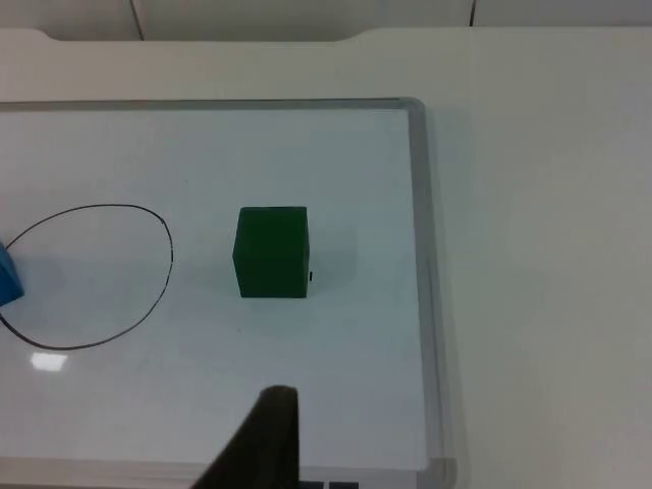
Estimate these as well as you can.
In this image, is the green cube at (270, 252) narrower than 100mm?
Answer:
Yes.
